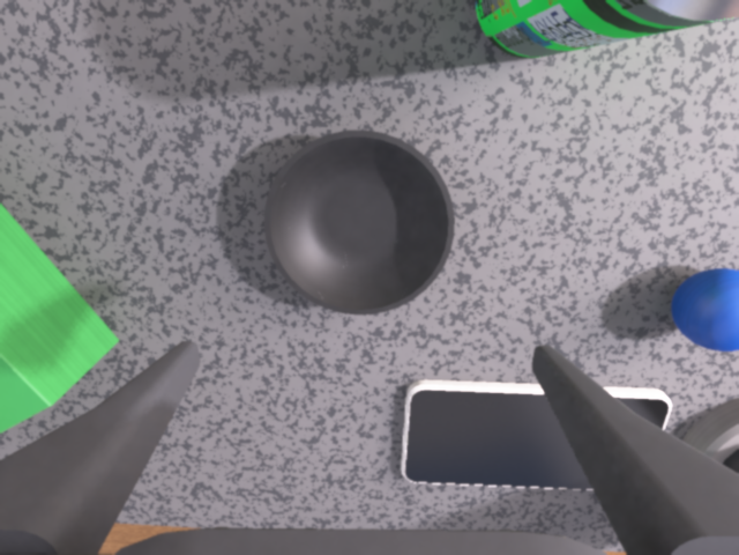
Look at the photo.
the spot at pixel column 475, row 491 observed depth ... 31.7 centimetres.
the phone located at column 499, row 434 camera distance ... 28.8 centimetres.
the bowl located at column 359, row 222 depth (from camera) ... 24.4 centimetres.
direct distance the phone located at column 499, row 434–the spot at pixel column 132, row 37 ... 29.3 centimetres.
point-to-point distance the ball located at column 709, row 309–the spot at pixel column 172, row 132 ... 27.8 centimetres.
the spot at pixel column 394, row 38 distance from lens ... 21.4 centimetres.
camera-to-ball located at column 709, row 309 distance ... 22.5 centimetres.
